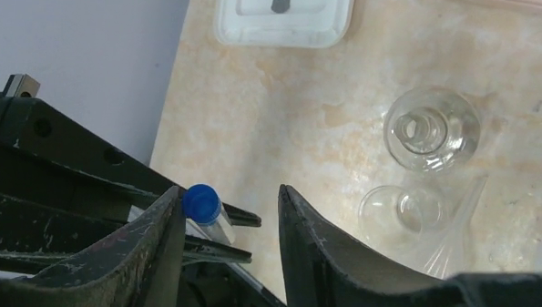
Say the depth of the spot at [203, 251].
18.2 centimeters
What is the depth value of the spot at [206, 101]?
59.6 centimeters
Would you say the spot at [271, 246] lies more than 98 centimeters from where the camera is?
No
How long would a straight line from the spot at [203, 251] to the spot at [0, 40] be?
50.3 centimeters
